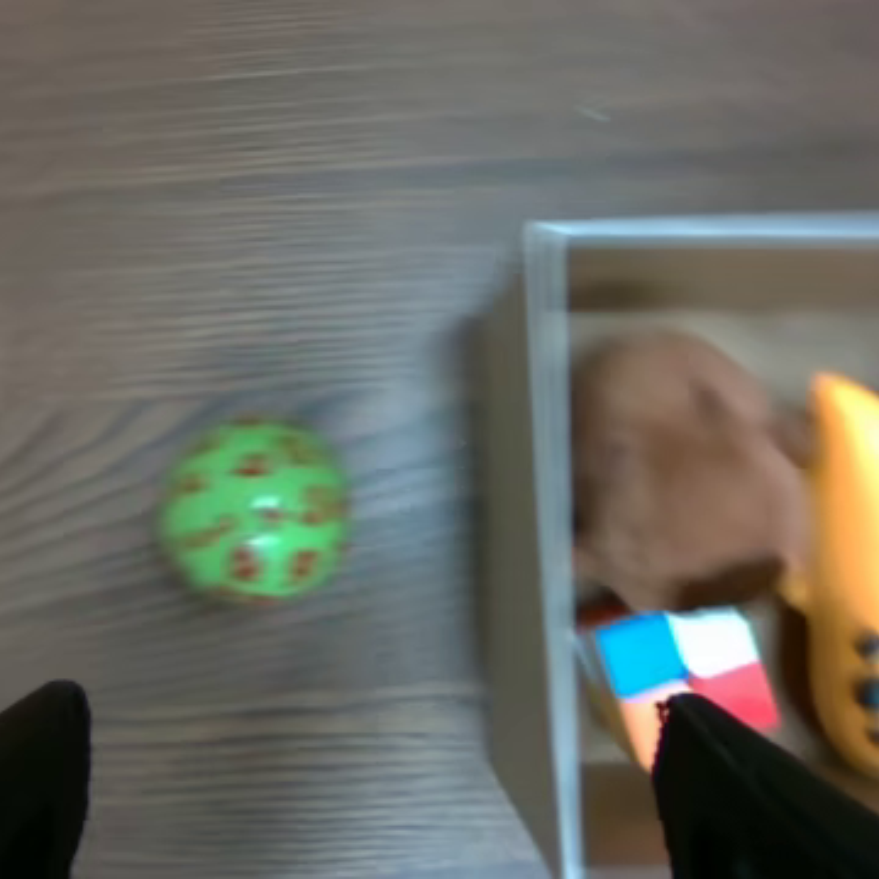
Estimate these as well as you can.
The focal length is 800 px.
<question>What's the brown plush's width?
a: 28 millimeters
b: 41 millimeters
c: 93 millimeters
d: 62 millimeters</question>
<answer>d</answer>
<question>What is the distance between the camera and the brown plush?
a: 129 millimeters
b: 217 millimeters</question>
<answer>b</answer>
